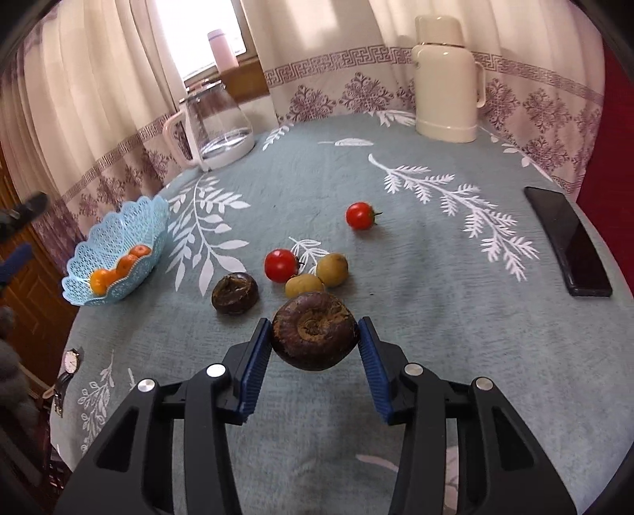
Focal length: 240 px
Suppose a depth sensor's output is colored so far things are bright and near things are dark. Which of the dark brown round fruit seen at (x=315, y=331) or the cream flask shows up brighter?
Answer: The cream flask
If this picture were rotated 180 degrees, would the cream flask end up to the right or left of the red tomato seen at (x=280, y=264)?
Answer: Left
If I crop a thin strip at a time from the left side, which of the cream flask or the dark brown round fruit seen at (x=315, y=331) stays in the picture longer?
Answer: The cream flask
